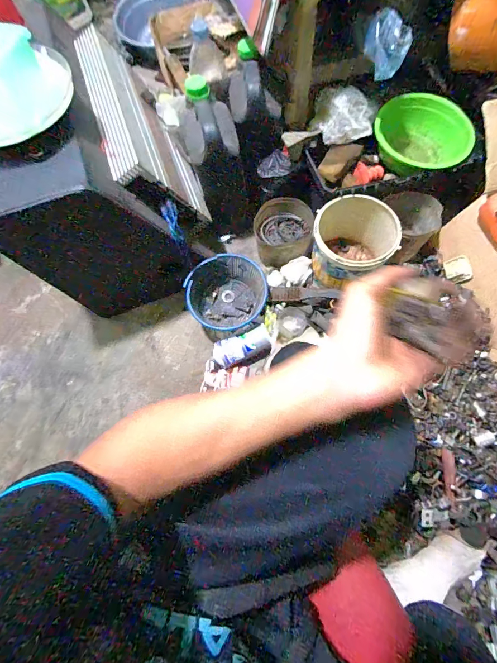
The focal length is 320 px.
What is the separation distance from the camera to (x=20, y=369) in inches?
33.47

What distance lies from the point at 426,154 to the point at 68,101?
788 millimetres

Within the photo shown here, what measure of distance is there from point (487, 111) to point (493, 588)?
949mm

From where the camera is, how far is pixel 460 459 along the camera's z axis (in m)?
0.626

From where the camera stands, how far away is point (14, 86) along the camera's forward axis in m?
0.464

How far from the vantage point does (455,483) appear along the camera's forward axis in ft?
2.034

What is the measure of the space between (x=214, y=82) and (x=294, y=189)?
0.285 metres

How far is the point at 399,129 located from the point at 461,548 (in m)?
0.908

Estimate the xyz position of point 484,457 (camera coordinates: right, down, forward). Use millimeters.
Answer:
(466, 243, 621)

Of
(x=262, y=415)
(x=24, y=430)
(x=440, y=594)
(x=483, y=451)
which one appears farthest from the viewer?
(x=24, y=430)

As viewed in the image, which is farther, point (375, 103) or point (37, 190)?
point (375, 103)

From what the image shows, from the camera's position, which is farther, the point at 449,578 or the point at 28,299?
the point at 28,299

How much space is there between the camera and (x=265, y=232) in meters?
0.799

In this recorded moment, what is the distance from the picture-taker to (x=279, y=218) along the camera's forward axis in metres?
0.791

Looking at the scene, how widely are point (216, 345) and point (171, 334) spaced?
13.6 cm

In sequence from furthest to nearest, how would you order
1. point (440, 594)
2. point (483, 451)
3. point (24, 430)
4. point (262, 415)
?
point (24, 430), point (483, 451), point (440, 594), point (262, 415)

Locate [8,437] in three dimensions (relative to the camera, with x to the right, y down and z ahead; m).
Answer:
(-0.536, 0.231, 0.806)

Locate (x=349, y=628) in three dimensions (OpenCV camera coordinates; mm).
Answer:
(144, 411, 481)

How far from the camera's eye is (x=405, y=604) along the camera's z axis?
0.541m

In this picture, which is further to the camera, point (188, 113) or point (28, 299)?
point (28, 299)

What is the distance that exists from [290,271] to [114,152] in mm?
440

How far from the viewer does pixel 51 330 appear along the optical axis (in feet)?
2.836

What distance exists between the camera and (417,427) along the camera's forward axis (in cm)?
66.5
